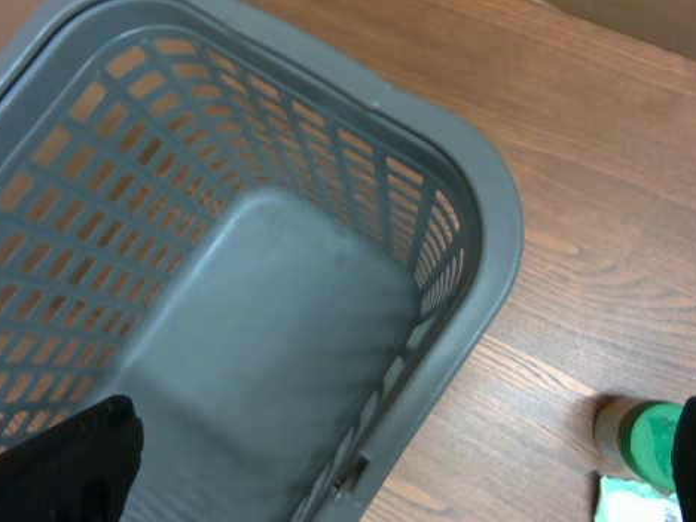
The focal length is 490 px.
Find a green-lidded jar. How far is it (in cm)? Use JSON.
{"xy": [635, 427], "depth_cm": 37.6}
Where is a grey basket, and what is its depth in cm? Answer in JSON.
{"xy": [214, 229], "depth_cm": 50.4}
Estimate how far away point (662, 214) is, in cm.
49.8
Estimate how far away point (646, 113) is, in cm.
52.5
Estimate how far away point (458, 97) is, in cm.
54.9
